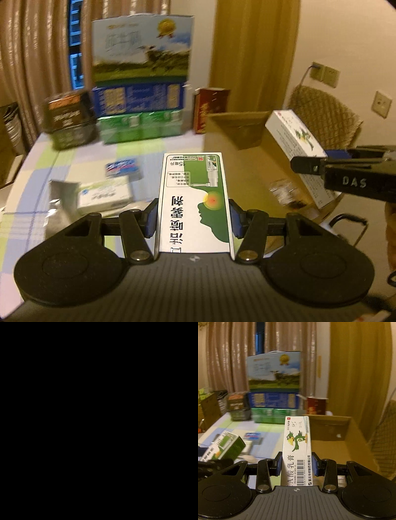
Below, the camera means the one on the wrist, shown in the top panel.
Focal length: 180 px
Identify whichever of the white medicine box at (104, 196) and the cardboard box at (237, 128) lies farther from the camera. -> the cardboard box
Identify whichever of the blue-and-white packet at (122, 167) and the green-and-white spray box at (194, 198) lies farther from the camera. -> the blue-and-white packet
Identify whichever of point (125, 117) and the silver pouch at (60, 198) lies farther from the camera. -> point (125, 117)
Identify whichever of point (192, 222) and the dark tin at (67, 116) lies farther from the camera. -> the dark tin at (67, 116)
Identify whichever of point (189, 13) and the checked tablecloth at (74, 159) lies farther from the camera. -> point (189, 13)
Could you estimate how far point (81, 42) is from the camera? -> roughly 0.995 m
